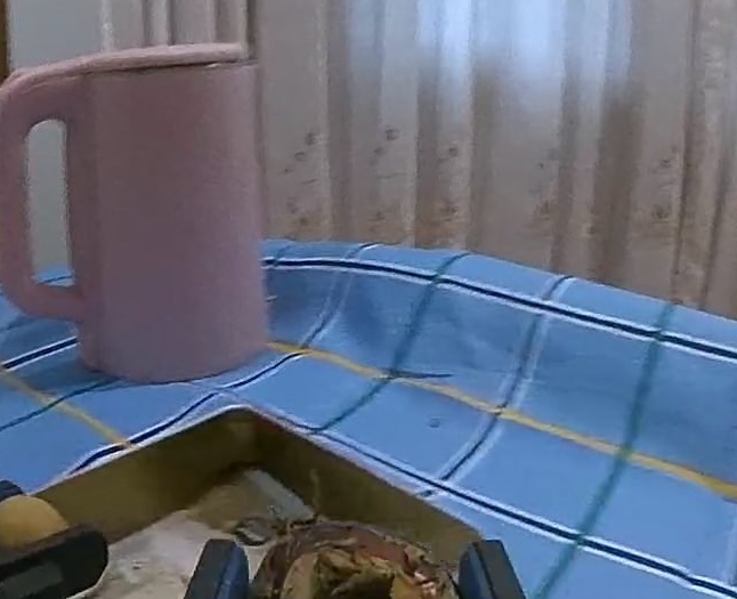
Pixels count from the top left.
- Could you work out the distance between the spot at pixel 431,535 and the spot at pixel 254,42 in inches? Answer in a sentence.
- My estimate is 36.7 in.
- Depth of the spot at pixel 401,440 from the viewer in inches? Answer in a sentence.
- The depth is 15.1 in.
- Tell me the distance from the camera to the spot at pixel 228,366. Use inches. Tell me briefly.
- 18.4 in from the camera.
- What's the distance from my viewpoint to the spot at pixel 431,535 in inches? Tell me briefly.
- Roughly 10.1 in from the viewpoint.
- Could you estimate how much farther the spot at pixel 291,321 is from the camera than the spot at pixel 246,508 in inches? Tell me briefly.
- 8.1 in behind.
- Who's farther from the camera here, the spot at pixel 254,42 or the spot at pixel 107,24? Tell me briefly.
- Farther: the spot at pixel 254,42
